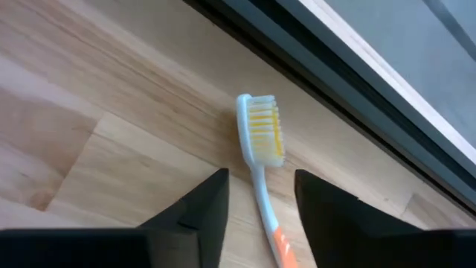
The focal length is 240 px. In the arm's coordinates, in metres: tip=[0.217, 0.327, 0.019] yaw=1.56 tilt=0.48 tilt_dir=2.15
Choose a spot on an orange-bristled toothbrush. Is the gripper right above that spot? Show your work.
Orange-bristled toothbrush: pixel (262, 165)
Where the gripper would land: (260, 177)
Error right in the picture ≈ -0.002 m
Error up in the picture ≈ 0.007 m
Picture right, in the arm's axes = (cos(yaw), sin(yaw)) = (cos(1.56), sin(1.56)) = (0.011, 1.000)
Picture up, in the arm's axes = (-sin(yaw), cos(yaw)) = (-1.000, 0.011)
Move = error right × picture right + error up × picture up = -0.002 × (0.011, 1.000) + 0.007 × (-1.000, 0.011) = (-0.007, -0.002) m
New position = tip + move = (0.217, 0.327) + (-0.007, -0.002) = (0.210, 0.325) m
Length of the move = √((-0.007)² + (-0.002)²) = 0.007 m
Lined up (within 0.02 m)? 0.007 < 0.02, so yes
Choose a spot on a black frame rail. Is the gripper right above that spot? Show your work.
Black frame rail: pixel (312, 59)
Where the gripper would land: (260, 177)
Error right in the picture ≈ 0.016 m
Error up in the picture ≈ 0.051 m
Picture right, in the arm's axes = (cos(yaw), sin(yaw)) = (cos(1.56), sin(1.56)) = (0.011, 1.000)
Picture up, in the arm's axes = (-sin(yaw), cos(yaw)) = (-1.000, 0.011)
Move = error right × picture right + error up × picture up = 0.016 × (0.011, 1.000) + 0.051 × (-1.000, 0.011) = (-0.051, 0.017) m
New position = tip + move = (0.217, 0.327) + (-0.051, 0.017) = (0.166, 0.344) m
Length of the move = √((-0.051)² + 0.017²) = 0.054 m
Lined up (within 0.02 m)? 0.054 ≥ 0.02, so no
